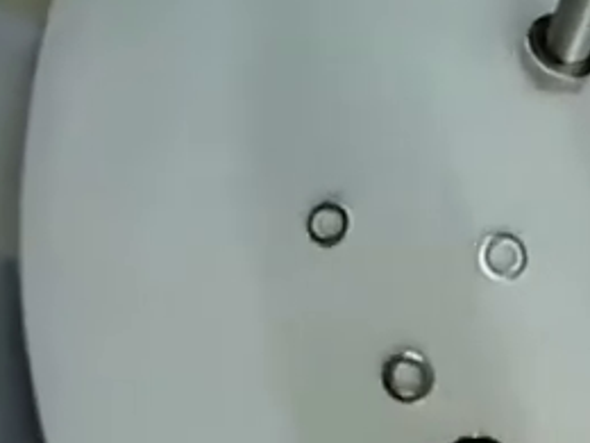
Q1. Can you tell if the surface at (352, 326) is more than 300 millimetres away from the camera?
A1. No.

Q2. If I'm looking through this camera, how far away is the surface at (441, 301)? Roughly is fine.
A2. About 173 millimetres.

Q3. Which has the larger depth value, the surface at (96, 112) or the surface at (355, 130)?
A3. The surface at (96, 112).

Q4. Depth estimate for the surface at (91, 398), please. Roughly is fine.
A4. About 211 millimetres.

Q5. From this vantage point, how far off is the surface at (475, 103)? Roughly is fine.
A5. About 190 millimetres.

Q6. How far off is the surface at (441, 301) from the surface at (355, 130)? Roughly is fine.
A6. About 80 millimetres.

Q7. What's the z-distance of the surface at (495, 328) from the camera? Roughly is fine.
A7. About 164 millimetres.

